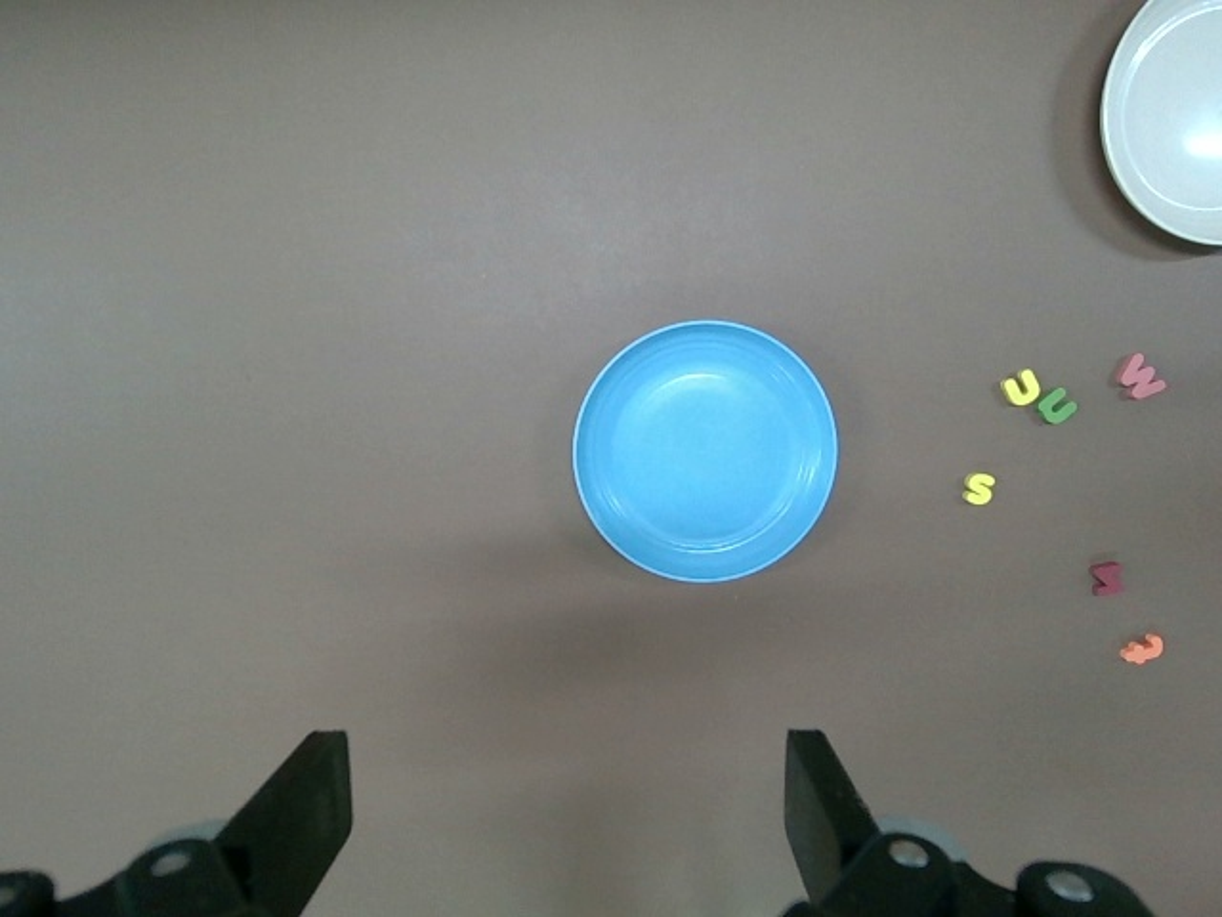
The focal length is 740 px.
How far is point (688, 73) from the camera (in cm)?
53.6
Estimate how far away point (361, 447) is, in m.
0.578
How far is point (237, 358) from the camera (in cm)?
56.9
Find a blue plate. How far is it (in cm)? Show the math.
Position in the image: (707, 425)
Edge pixels: (573, 451), (837, 451)
Apparent size = 837 - 573 = 264 px
True size ~ 19.7 cm
Distance = focal length * true size / apparent size = 740 * 19.7 / 264 = 55.2 cm
